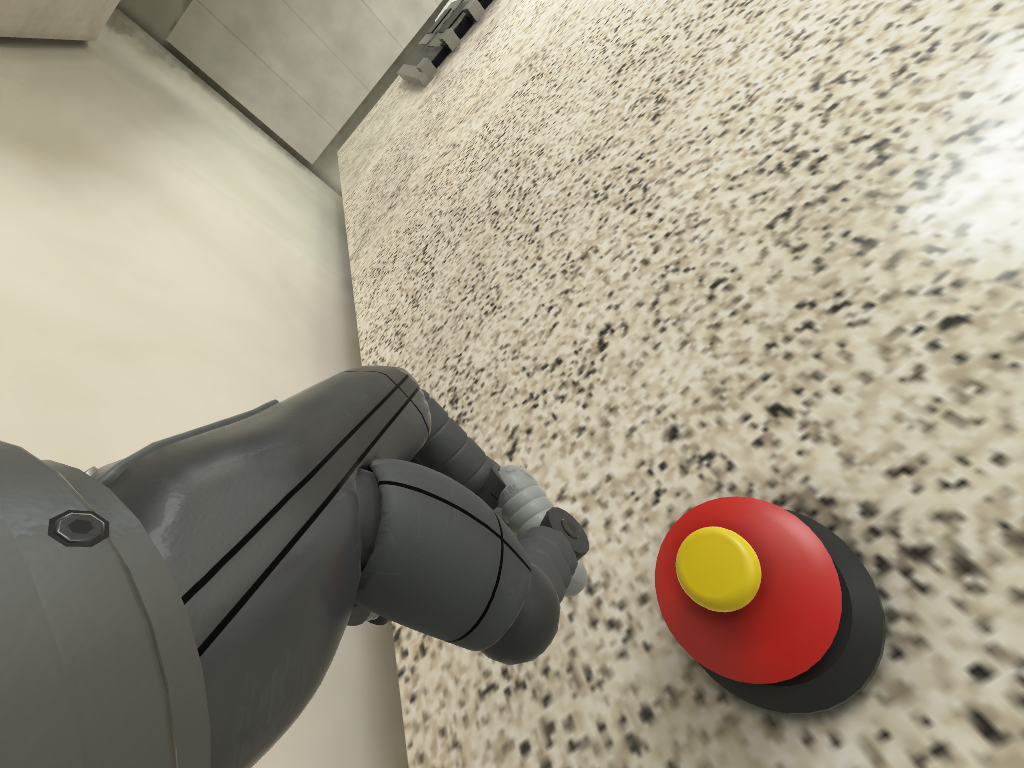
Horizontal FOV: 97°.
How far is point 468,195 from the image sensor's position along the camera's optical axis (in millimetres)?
677

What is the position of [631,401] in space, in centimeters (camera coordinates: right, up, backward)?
(7.8, -1.1, -29.9)

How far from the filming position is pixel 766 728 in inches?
7.05

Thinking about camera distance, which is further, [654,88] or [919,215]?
[654,88]

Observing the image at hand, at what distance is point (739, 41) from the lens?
0.419 metres

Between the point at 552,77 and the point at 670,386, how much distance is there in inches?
24.27

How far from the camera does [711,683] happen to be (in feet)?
0.648

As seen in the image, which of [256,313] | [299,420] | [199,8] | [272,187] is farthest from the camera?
[199,8]

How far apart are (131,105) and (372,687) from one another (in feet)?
4.682

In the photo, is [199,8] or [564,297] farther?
[199,8]

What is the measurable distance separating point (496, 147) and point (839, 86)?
1.587ft

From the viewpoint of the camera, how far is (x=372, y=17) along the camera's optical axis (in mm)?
1836

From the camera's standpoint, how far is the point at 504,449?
1.166 ft

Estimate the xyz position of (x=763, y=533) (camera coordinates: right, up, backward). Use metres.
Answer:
(0.095, -0.056, -0.173)

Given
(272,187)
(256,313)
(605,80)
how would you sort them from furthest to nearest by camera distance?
(272,187)
(256,313)
(605,80)

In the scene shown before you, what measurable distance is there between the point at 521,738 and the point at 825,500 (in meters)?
0.192

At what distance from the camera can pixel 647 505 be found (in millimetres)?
256

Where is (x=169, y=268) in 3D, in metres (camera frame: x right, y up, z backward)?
(-0.567, 0.191, -0.759)

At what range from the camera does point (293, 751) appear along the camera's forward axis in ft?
1.288

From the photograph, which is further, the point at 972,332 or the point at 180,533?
the point at 972,332

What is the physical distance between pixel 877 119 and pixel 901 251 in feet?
0.360

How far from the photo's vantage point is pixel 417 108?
4.133 ft

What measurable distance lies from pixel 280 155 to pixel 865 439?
226.4 centimetres
